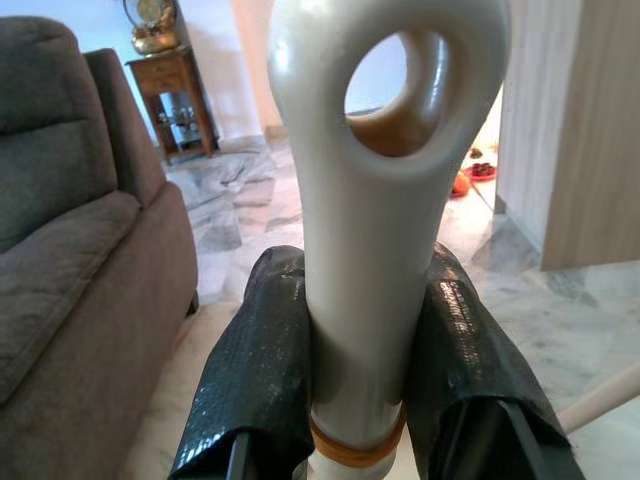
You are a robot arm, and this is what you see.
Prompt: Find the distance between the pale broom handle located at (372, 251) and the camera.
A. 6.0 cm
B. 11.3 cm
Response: A.

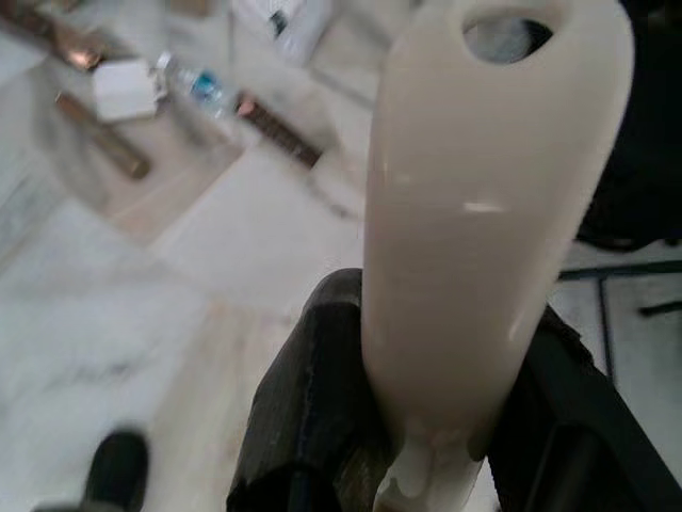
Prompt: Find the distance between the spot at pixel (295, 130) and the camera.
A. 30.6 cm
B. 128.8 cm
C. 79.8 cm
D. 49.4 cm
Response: C.

